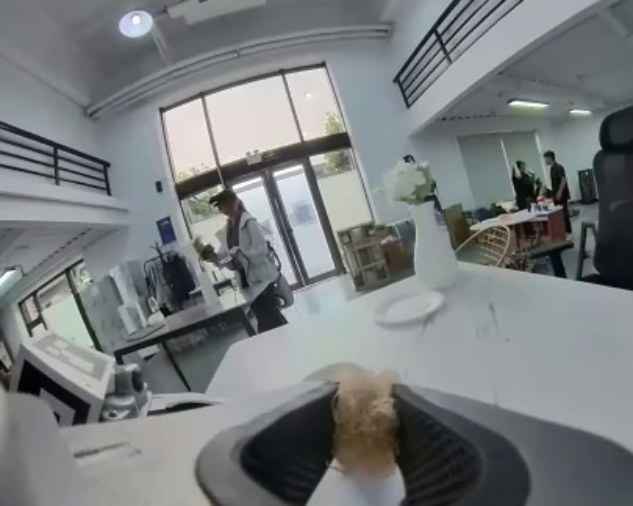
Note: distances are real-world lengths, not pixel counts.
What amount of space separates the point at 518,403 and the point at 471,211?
5087mm

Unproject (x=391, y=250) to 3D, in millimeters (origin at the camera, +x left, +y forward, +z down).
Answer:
(-1179, 3596, -45)

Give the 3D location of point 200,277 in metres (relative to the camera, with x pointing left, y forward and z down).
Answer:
(0.818, 1.633, 0.161)

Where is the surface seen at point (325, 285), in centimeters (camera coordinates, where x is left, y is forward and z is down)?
(-16.2, 429.9, 58.5)

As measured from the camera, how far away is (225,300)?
1.615 m

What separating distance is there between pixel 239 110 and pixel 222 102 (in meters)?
0.416

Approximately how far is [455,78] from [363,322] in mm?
3818

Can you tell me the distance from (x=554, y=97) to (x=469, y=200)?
288.4 cm

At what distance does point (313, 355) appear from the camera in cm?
42.2

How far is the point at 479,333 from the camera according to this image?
0.279 m

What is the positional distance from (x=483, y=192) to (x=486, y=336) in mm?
5715

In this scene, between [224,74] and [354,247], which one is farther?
[224,74]

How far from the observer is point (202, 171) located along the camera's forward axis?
14.285 ft

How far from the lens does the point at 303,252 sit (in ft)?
15.237

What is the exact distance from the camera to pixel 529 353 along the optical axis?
0.195 meters

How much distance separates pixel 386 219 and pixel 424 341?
4.259 m

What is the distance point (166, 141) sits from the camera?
4.222 m

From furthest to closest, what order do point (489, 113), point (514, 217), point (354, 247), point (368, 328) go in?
point (489, 113) → point (354, 247) → point (514, 217) → point (368, 328)

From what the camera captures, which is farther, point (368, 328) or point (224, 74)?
point (224, 74)

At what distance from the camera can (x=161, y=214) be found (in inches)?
162.47

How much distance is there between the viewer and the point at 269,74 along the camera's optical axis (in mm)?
4296

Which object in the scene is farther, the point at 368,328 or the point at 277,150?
the point at 277,150

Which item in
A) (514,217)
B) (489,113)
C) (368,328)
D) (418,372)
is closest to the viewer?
(418,372)
